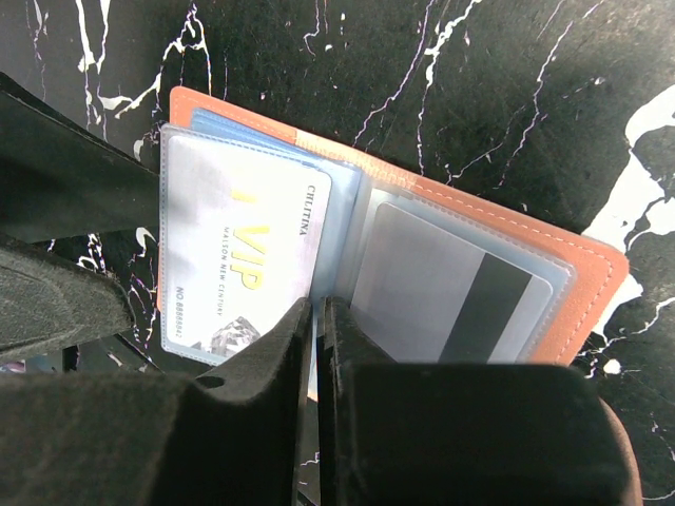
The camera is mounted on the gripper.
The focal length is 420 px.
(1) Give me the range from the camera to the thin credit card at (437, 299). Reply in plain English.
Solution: The camera is 12.3 cm from the thin credit card at (437, 299).
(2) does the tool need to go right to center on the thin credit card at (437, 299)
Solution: Yes
